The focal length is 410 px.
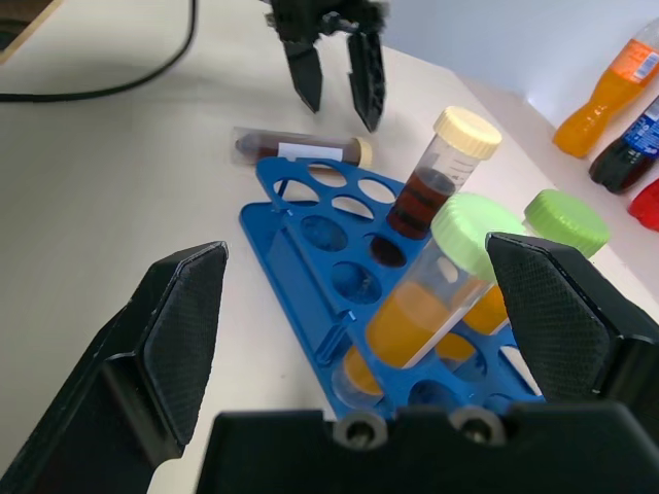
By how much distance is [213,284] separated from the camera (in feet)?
0.301

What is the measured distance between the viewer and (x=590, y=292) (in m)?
0.068

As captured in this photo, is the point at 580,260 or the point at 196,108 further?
the point at 196,108

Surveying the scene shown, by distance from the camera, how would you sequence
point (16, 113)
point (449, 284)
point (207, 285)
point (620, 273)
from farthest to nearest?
point (620, 273) → point (16, 113) → point (449, 284) → point (207, 285)

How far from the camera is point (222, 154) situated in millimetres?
318

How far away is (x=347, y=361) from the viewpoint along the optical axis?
19.5 centimetres

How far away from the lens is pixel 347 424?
0.050 meters

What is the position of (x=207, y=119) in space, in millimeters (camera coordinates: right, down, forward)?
(-101, -106, 344)

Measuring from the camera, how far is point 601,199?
58.7 centimetres

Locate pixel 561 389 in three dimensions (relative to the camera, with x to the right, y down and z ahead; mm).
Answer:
(42, 26, 73)

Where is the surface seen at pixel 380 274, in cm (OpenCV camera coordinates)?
(2.9, 1.6, 21.7)

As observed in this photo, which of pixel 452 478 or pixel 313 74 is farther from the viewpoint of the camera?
pixel 313 74

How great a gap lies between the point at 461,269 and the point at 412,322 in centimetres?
3.5

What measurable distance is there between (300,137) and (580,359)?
28.8cm

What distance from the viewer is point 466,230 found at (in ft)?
0.429

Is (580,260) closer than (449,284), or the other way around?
(580,260)

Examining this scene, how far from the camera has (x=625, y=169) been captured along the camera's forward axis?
1.986 feet

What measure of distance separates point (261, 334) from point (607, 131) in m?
0.718

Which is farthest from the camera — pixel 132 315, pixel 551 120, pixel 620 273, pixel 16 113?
pixel 551 120

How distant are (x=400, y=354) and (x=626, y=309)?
0.370 feet

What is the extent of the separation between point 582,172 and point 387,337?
63.1cm

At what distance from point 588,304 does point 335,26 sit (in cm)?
29.0

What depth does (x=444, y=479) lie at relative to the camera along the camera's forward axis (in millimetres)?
42
